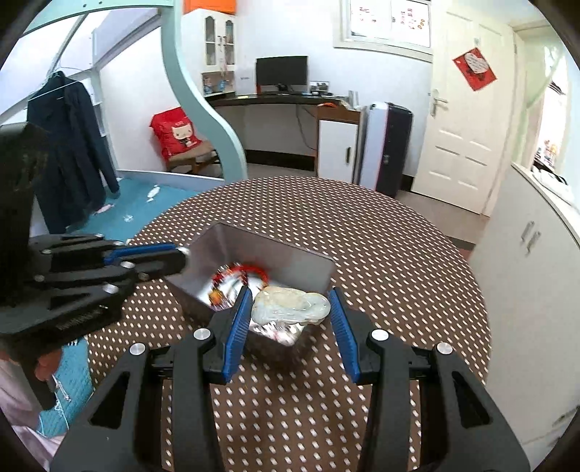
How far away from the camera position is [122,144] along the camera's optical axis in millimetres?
1196

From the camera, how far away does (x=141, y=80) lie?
1089mm

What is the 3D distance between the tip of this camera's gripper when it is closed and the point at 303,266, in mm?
95

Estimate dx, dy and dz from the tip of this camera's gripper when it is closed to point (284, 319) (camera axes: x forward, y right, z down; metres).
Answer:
(-0.016, -0.004, 0.007)

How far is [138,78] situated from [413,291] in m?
1.955

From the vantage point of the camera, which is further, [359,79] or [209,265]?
[359,79]

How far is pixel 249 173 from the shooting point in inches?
87.36

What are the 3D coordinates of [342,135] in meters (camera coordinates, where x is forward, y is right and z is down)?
(1.366, 0.352, -0.681)

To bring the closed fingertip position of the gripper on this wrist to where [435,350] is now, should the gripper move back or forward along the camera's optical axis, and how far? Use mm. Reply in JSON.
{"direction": "back", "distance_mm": 68}

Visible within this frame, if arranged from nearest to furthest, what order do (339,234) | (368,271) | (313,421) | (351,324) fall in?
(351,324), (313,421), (368,271), (339,234)

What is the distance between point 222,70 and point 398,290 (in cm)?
228.3

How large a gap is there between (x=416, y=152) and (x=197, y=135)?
197.8 cm

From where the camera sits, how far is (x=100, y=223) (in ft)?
2.749

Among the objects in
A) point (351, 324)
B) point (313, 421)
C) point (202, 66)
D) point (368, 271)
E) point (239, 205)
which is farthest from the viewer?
point (202, 66)

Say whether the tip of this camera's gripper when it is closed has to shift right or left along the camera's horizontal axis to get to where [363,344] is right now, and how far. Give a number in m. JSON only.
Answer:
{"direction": "right", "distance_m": 0.026}

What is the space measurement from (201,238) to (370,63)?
2044 millimetres

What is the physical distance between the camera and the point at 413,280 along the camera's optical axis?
25.4 cm

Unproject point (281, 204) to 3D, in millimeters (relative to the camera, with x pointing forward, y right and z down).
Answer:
(392, -15, -56)

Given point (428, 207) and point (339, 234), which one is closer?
point (339, 234)

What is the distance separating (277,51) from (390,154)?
1.419 m

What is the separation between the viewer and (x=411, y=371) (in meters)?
0.061

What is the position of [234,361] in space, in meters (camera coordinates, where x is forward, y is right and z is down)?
(0.072, -0.020, 0.046)

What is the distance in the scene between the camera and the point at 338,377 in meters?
0.171

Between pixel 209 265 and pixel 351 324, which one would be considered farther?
pixel 209 265

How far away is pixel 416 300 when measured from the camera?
0.753ft

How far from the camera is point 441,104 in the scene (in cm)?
127.6

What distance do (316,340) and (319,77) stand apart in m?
2.102
